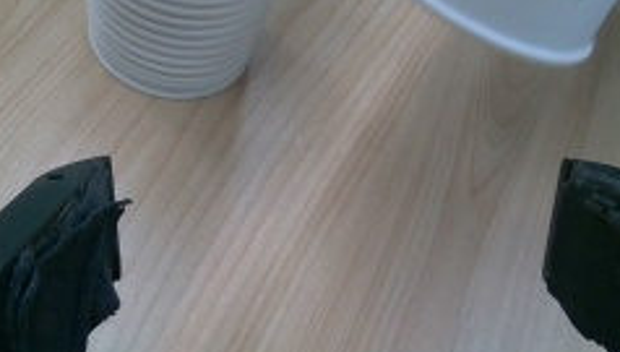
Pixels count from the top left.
What distance separates the spot at pixel (11, 66) from the camera, in cm? Roughly is fine. 22 cm
Distance, the spot at pixel (113, 43) to the spot at pixel (444, 340), in cm? Roughly is fine. 17 cm
What's the depth to the spot at pixel (371, 282), in cm? Roughly is fine. 22 cm
Tell me how far into the scene the spot at pixel (579, 92) sits, measured from the camera. Answer in cm. Roughly is fine. 32 cm
Need depth of the spot at pixel (22, 144) from the camera. Answer in cm. Roughly is fine. 20 cm
